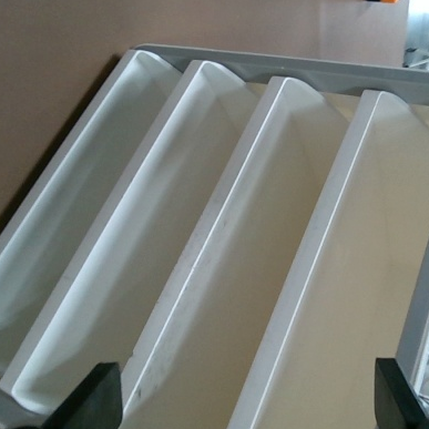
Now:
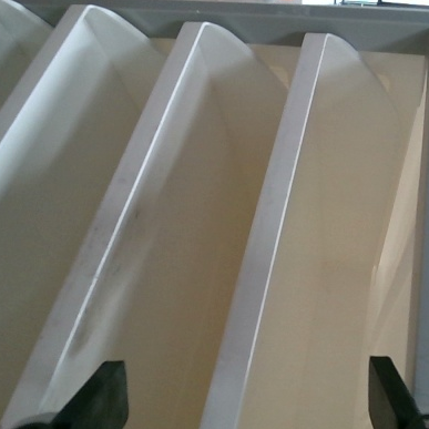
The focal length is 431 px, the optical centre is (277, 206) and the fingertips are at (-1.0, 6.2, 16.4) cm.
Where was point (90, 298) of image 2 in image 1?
[189, 280]
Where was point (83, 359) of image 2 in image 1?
[182, 320]
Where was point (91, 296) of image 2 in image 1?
[190, 279]
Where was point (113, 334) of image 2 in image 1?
[203, 305]
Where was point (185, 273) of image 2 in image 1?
[257, 267]
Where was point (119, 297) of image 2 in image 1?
[208, 281]
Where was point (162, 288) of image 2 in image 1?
[238, 277]
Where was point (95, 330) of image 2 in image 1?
[192, 302]
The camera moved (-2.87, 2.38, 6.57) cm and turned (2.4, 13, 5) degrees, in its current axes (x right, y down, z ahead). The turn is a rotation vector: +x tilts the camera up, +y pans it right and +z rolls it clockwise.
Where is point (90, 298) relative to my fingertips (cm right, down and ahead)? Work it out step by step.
Match in image 1: (189, 280)
Lens distortion: small, but there's too little parallax to triangulate reliably
Depth ≈ 16.3 cm
Right of the camera = (x − centre x) × depth ÷ focal length = (90 − 277) × 16.3 ÷ 431 = -7.1 cm
Down from the camera = (y − centre y) × depth ÷ focal length = (298 − 206) × 16.3 ÷ 431 = 3.5 cm
From the fingertips = (right, down, depth) − fingertips = (-7.1, 3.5, 16.3) − (-1.0, 6.2, 16.4) = (-6.1, -2.7, -0.1) cm
Between the fingers? no
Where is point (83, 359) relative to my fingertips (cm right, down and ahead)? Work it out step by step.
Match in image 1: (182, 320)
Lens distortion: small
With the camera's turn undone = (182, 320) rotated by (-2.4, -13, -5) degrees = (83, 363)
Shift in y = 363 − 359 = 4 px, too small to triangulate
Depth ≈ 16.1 cm
Right of the camera = (x − centre x) × depth ÷ focal length = (83 − 277) × 16.1 ÷ 431 = -7.2 cm
Down from the camera = (y − centre y) × depth ÷ focal length = (359 − 206) × 16.1 ÷ 431 = 5.7 cm
From the fingertips = (right, down, depth) − fingertips = (-7.2, 5.7, 16.1) − (-1.0, 6.2, 16.4) = (-6.2, -0.5, -0.3) cm
Between the fingers? no
